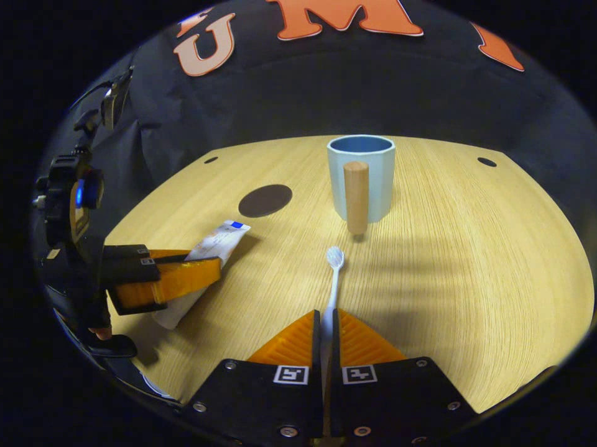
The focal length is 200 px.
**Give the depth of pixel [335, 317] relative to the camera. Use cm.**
11.9 cm

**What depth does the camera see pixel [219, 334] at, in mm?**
156 mm

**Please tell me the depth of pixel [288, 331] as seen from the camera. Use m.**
0.102 m

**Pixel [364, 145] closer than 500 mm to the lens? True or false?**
true

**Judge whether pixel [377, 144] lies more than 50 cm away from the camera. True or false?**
false

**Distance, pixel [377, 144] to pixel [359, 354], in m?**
0.246 m

